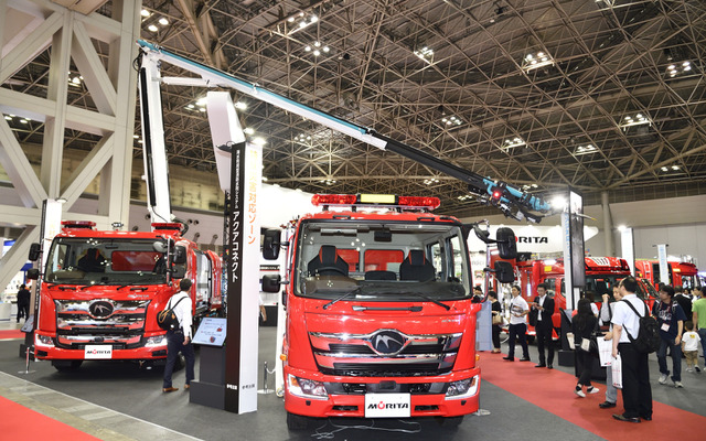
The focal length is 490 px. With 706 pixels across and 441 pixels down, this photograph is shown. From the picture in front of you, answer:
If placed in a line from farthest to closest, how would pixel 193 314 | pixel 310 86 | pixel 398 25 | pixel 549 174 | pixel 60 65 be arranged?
pixel 549 174 > pixel 310 86 > pixel 398 25 > pixel 60 65 > pixel 193 314

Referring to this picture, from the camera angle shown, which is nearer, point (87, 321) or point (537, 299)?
point (87, 321)

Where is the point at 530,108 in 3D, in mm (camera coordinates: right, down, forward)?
(8485, -5366, 23281)

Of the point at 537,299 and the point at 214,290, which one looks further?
the point at 214,290

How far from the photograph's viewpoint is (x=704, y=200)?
96.3 feet

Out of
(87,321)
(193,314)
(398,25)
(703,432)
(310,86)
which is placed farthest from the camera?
(310,86)

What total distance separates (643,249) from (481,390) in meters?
29.7

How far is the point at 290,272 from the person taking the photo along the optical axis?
191 inches

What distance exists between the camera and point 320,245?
17.0 feet

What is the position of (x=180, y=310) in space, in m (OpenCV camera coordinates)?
(-2.35, 1.23, 6.62)

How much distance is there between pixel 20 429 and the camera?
4.85 m

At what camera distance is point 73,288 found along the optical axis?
708 centimetres

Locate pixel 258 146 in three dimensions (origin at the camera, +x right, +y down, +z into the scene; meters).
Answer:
(-1.18, -0.93, 6.06)

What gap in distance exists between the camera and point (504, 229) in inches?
193

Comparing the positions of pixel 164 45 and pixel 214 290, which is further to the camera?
pixel 164 45

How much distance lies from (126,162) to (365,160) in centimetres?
2015

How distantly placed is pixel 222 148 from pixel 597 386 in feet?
22.4

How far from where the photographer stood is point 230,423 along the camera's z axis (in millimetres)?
5176

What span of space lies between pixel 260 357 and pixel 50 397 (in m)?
4.15

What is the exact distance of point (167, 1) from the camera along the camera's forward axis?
54.9ft

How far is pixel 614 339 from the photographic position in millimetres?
5469

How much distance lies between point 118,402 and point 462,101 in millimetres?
21813

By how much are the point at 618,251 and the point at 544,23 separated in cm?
2042
